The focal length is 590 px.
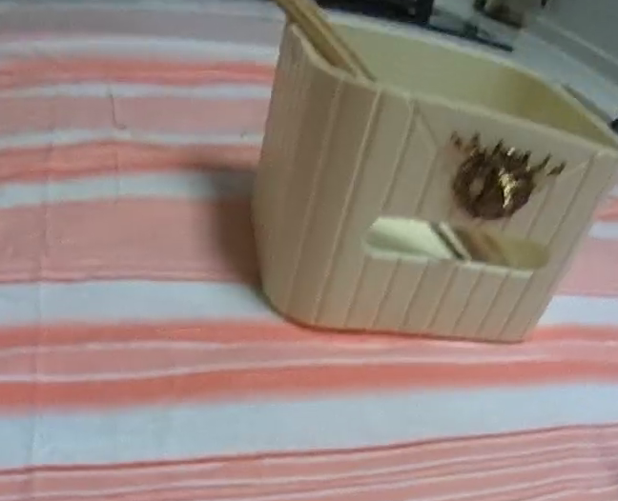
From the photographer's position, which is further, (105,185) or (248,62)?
(248,62)

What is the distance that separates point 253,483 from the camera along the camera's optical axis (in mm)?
207

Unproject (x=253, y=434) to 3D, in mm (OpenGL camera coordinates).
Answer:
(-22, -73, -225)

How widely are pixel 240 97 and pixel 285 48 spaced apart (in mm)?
244

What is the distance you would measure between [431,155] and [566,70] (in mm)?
767

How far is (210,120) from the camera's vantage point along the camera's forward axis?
1.541ft

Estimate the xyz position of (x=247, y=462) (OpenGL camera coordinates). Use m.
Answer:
(-0.023, -0.081, -0.214)

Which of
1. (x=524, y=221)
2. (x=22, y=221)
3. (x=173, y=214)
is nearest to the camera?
(x=524, y=221)

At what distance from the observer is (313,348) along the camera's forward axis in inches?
10.86

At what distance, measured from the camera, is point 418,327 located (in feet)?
0.969

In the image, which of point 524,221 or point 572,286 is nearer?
point 524,221

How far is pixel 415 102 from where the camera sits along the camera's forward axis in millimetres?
224

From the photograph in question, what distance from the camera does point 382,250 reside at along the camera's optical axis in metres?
0.269

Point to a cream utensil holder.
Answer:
(422, 197)

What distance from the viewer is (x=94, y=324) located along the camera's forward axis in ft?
0.841

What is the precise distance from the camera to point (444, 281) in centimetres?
28.0

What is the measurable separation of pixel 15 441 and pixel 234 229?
0.597 ft

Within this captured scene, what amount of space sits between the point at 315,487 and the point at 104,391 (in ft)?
0.310
